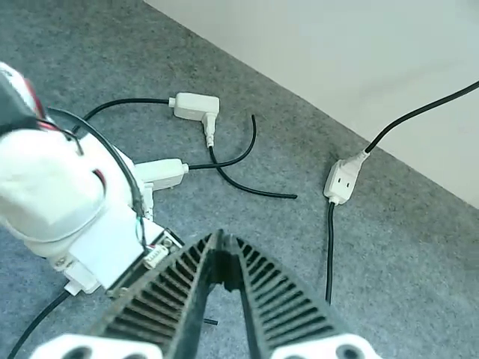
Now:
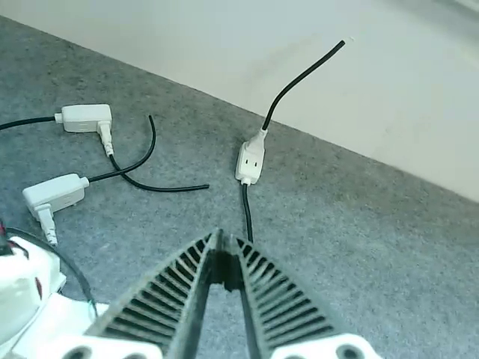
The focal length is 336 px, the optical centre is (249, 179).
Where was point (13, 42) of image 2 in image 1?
[141, 21]
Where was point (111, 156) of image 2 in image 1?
[210, 148]
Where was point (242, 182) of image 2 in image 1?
[330, 200]
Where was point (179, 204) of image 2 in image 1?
[266, 209]
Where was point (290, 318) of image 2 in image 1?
on the gripper
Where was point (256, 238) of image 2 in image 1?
[334, 261]
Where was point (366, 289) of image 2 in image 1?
[440, 345]
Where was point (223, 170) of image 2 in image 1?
[312, 183]
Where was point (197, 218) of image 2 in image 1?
[280, 227]
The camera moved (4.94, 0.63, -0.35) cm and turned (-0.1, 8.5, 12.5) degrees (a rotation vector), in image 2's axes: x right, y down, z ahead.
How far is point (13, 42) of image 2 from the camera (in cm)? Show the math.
In image 1: (141, 21)
Lens distortion: small
Corrected for the turn = (141, 21) rotated by (0.1, -8.5, -12.5) degrees = (48, 44)
Parallax in x = 48 − 13 = 35 px
Pixels from centre = 48 − 249 = -201 px
Depth = (focal length × move right − pixels from centre × move ahead) / parallax = (336 × 4.94 − (-201) × (-0.35)) / 35 = (1659.84 − 70.35) / 35 = 1589.49 / 35 = 45.4 cm
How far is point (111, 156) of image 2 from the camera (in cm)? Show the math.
In image 1: (210, 148)
Lens distortion: small
Corrected for the turn = (210, 148) rotated by (0.1, -8.5, -12.5) degrees = (152, 161)
Parallax in x = 152 − 111 = 41 px
Pixels from centre = 152 − 249 = -97 px
Depth = (focal length × move right − pixels from centre × move ahead) / parallax = (336 × 4.94 − (-97) × (-0.35)) / 41 = (1659.84 − 33.95) / 41 = 1625.89 / 41 = 39.7 cm
